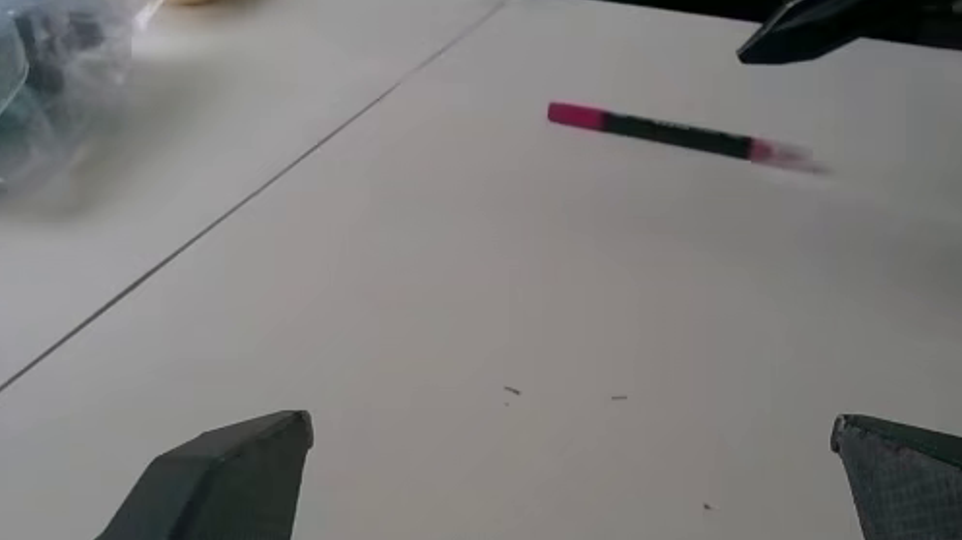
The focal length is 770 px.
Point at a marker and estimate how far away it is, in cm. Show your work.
Location: (670, 130)
Opposite edges: (547, 109), (815, 162)
Span in pixels = √((815 - 547)² + (162 - 109)²) = 273 px
Real span ≈ 14.3 cm
Depth = focal length × real span / span in pixels = 770 × 14.3 / 273 = 40.3 cm
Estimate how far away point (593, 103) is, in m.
0.43
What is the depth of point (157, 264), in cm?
29.8
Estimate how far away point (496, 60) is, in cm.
47.5
